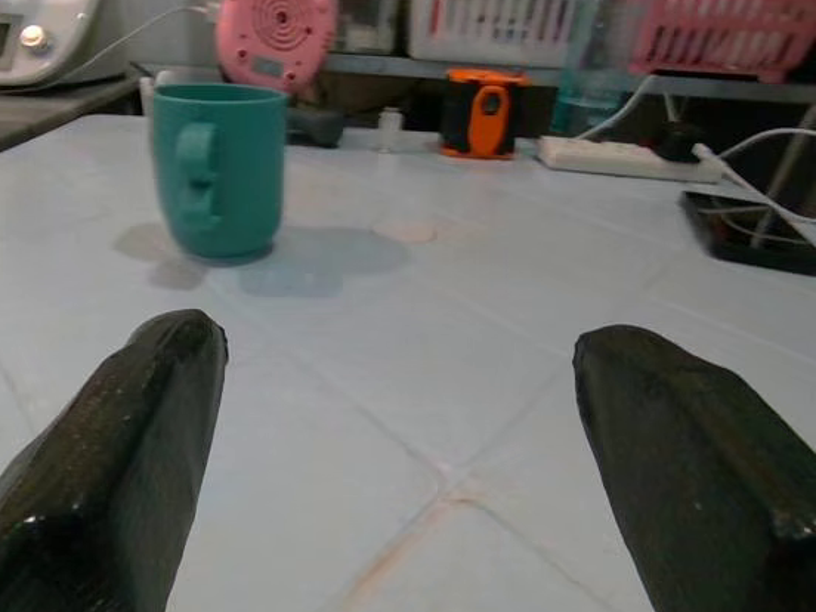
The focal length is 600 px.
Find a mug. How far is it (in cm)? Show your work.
Pixel: (219, 135)
Opposite edges: (155, 171), (283, 171)
Apparent size = 283 - 155 = 128 px
Real size ~ 7.2 cm
Distance from the camera = focal length * real size / apparent size = 600 * 7.2 / 128 = 33.8 cm
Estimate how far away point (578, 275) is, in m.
0.388
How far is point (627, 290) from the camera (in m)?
0.373
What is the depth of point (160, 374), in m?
0.074
